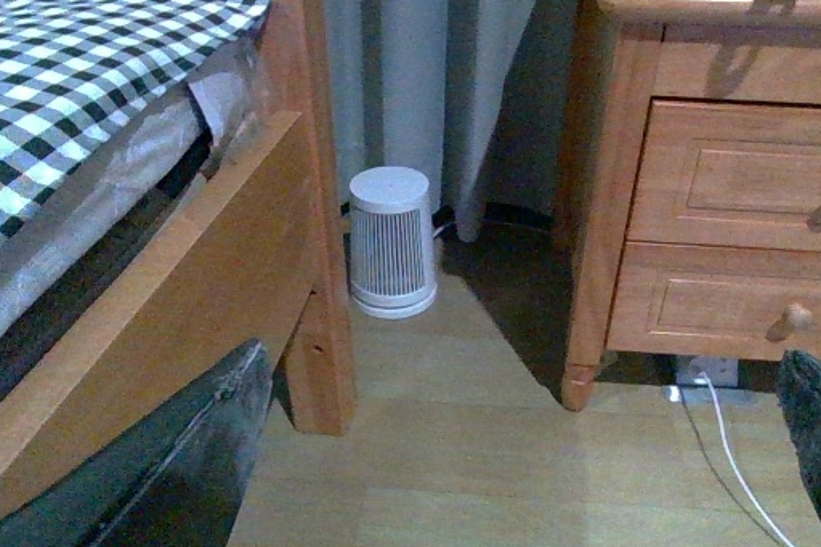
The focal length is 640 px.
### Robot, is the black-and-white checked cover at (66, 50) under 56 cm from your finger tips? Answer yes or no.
Yes.

